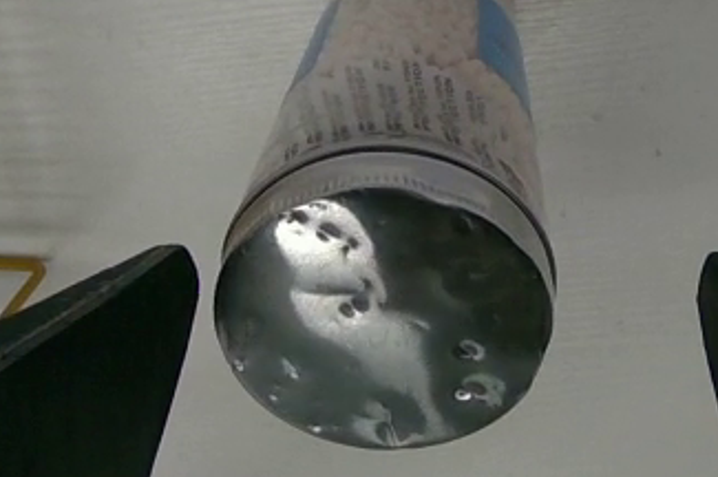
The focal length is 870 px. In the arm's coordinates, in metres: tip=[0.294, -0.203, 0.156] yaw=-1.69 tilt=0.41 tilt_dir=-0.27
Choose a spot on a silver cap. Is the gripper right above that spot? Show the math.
Silver cap: at (383, 301)
Where the gripper would land: (447, 264)
Error right in the image ≈ -0.010 m
Error up in the image ≈ 0.001 m
Image right, in the arm's axes = (cos(yaw), sin(yaw)) = (cos(-1.69), sin(-1.69)) = (-0.119, -0.993)
Image up, in the arm's axes = (-sin(yaw), cos(yaw)) = (0.993, -0.119)
Move = error right × image right + error up × image up = -0.010 × (-0.119, -0.993) + 0.001 × (0.993, -0.119) = (0.002, 0.010) m
Target = tip + move = (0.294, -0.203) + (0.002, 0.010) = (0.296, -0.193) m
Length of the move = √(0.002² + 0.010²) = 0.010 m
Lined up (within 0.02 m)? 0.010 < 0.02, so yes
